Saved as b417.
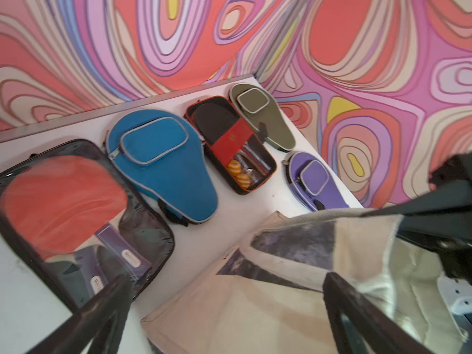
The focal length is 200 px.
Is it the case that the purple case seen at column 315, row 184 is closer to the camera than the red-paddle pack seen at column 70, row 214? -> No
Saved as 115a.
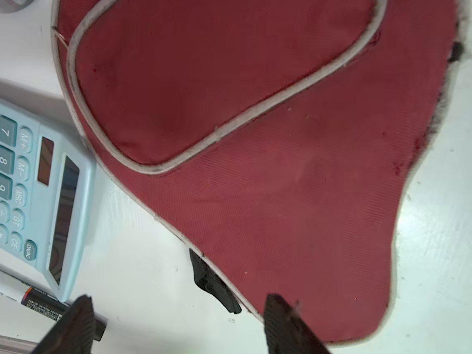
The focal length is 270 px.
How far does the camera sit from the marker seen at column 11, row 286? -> I'd estimate 0.23 meters.
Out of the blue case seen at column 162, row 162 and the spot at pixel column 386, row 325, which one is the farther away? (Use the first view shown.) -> It's the blue case seen at column 162, row 162.
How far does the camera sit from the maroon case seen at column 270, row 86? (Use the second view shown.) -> The maroon case seen at column 270, row 86 sits about 0.17 meters away.
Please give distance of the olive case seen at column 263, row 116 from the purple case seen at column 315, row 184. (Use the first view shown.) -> Approximately 0.27 meters.
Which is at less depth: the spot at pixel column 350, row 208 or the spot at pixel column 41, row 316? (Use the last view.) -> Pretty sure it's the spot at pixel column 350, row 208.
